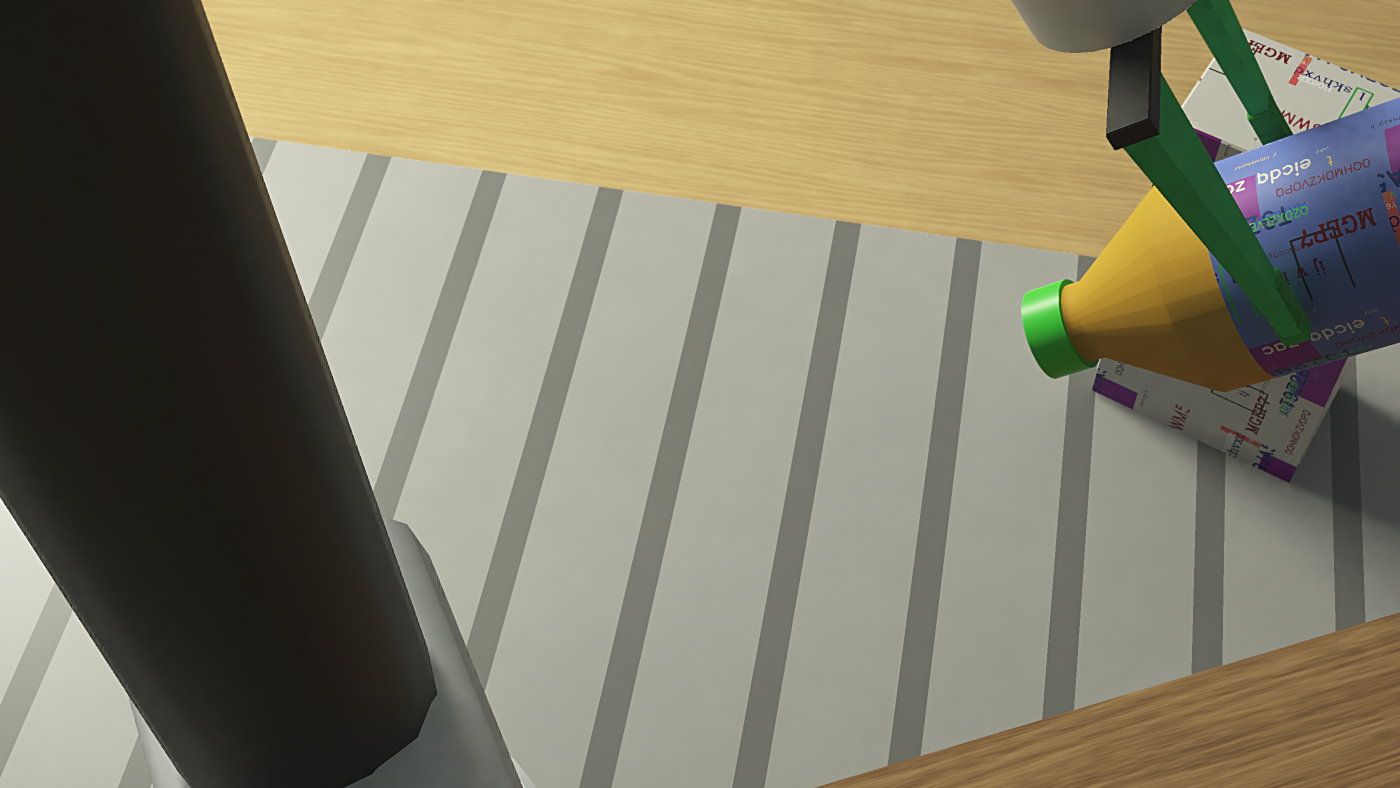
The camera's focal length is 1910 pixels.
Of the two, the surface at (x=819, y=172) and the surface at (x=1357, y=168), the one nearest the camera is the surface at (x=1357, y=168).
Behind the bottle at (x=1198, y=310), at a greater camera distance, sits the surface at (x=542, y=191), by 13 inches.
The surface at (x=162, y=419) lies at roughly 15 inches from the camera.
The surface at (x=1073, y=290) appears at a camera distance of 24 inches.
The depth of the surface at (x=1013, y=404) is 32 inches.
